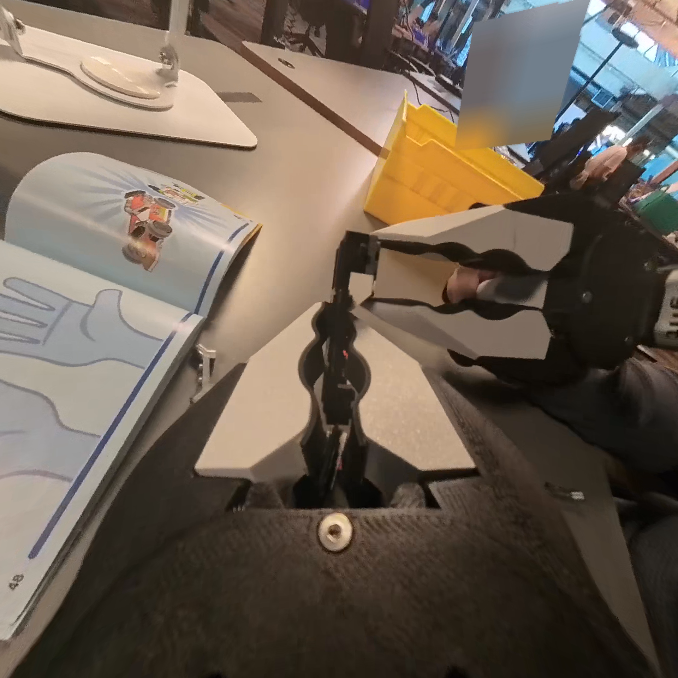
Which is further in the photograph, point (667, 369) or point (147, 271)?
point (667, 369)

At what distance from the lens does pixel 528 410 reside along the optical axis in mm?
273

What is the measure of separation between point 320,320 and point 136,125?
28.6cm

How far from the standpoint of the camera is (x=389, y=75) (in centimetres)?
110.8

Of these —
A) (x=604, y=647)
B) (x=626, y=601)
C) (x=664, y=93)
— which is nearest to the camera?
(x=604, y=647)

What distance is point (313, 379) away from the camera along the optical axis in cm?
10.5

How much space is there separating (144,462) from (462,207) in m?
0.374

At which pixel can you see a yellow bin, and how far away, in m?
(440,176), 0.312 m

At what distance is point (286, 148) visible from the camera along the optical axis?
37.3 cm

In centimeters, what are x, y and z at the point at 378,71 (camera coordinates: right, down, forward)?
(14.7, -98.5, 104.9)

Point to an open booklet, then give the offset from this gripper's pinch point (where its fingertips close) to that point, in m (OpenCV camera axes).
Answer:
(110, 275), offset (-0.127, -0.020, 0.006)

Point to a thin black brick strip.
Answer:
(339, 367)

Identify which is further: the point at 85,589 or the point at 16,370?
the point at 16,370

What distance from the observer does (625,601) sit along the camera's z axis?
7.54 inches

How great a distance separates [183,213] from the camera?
0.587ft

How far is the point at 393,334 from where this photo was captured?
24.9 cm

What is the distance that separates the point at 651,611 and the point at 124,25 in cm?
80.6

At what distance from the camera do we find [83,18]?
1.098 feet

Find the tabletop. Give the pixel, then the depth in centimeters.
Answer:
[301, 165], 36.3 centimeters

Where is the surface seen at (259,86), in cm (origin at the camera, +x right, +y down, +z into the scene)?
(-13.0, -41.1, 46.3)

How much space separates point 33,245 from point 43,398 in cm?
9.1
